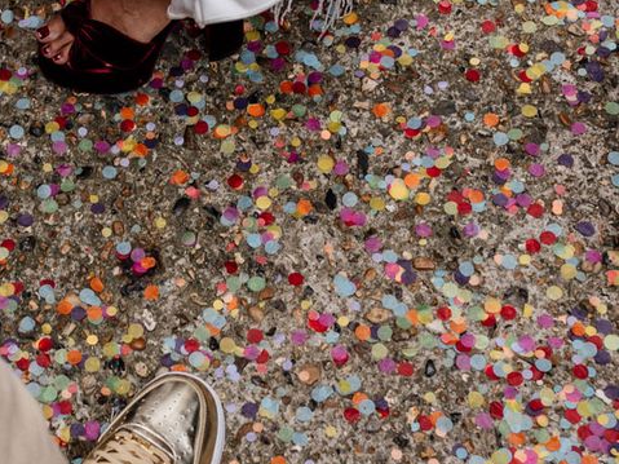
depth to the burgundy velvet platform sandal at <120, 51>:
1.56 m.
